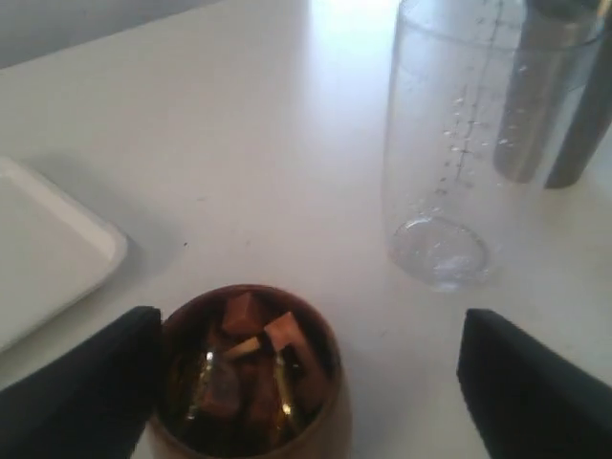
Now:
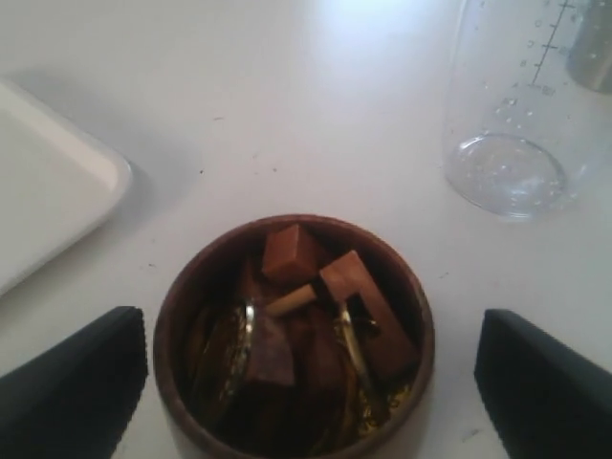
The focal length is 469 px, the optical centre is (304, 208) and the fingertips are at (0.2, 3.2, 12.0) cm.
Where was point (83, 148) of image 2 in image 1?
[87, 223]
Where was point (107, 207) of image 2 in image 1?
[104, 273]
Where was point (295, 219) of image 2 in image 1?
[247, 288]
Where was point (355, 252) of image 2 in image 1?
[290, 313]
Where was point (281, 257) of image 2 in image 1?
[235, 316]
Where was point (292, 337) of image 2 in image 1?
[241, 375]
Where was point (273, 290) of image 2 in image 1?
[230, 341]
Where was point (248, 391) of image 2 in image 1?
[204, 412]
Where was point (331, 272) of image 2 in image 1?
[272, 327]
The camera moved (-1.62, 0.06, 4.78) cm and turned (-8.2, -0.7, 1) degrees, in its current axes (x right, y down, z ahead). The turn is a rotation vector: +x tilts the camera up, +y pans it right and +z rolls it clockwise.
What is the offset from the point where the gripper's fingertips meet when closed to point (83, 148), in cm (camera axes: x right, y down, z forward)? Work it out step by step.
Same point in image 1: (87, 223)
Lens distortion: small, but the parallax is too slight for a reliable depth
Depth ≈ 23.7 cm
Right of the camera ≈ -11.0 cm
Down from the camera ≈ -3.0 cm
From the fingertips = (right, down, depth) − fingertips = (-11.0, -3.0, 23.7) − (0.2, 3.2, 12.0) = (-11.2, -6.2, 11.7) cm
If I closed now, would that point be between the fingertips? no
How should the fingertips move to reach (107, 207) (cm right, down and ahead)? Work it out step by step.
Same point in image 1: (104, 273)
Lens distortion: small
With the camera's turn undone = (104, 273) rotated by (8.2, 0.7, -1) degrees = (113, 209)
Shift in x = 113 − 107 = 6 px, too small to triangulate
Depth ≈ 21.6 cm
Right of the camera = (x − centre x) × depth ÷ focal length = (107 − 304) × 21.6 ÷ 469 = -9.1 cm
Down from the camera = (y − centre y) × depth ÷ focal length = (207 − 208) × 21.6 ÷ 469 = 0.0 cm
From the fingertips = (right, down, depth) − fingertips = (-9.1, 0.0, 21.6) − (0.2, 3.2, 12.0) = (-9.3, -3.2, 9.6) cm
If I closed now, would that point be between the fingertips? no
